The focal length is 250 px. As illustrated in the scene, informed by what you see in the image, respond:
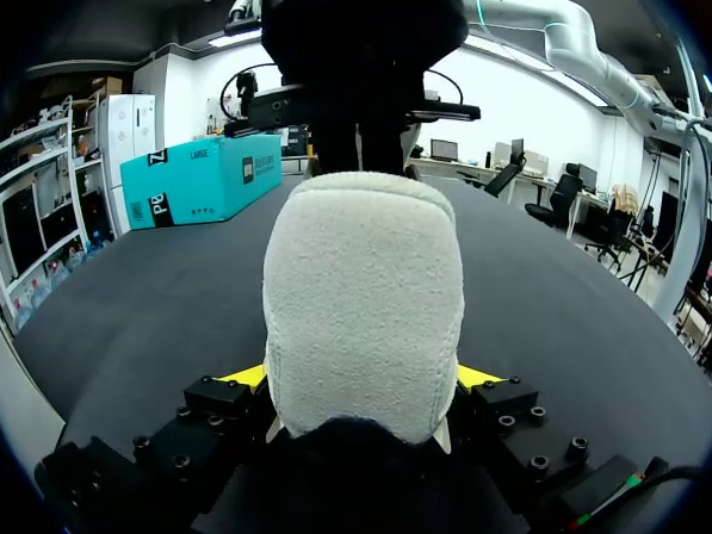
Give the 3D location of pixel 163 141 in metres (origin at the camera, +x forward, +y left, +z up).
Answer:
(2.252, 2.508, 1.637)

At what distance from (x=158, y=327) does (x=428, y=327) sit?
0.726 ft

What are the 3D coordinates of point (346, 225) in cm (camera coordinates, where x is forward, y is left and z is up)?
(6.4, 0.2, 1.0)

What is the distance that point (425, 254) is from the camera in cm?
6.3

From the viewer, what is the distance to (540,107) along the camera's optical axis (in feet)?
7.901

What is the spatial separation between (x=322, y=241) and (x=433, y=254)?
2.9cm

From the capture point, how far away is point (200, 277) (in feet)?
0.787

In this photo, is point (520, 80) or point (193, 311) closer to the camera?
point (193, 311)

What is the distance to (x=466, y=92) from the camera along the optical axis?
2.468m

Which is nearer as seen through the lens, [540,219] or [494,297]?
[494,297]

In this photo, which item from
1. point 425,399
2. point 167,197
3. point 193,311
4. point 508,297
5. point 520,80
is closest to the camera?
point 425,399

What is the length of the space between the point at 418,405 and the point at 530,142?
4084mm

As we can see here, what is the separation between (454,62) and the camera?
7.524 ft

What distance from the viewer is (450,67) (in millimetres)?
2331

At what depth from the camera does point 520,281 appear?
243mm

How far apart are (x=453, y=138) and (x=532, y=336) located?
10.793ft

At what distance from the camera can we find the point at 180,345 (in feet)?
0.501

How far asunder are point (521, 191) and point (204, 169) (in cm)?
392.1

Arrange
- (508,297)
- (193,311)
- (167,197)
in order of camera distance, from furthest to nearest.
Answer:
(167,197)
(508,297)
(193,311)

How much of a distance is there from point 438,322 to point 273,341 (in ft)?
0.148

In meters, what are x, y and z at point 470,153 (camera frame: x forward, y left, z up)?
(2.828, -1.494, 1.505)

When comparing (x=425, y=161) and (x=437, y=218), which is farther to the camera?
(x=425, y=161)

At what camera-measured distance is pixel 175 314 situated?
18.3 centimetres
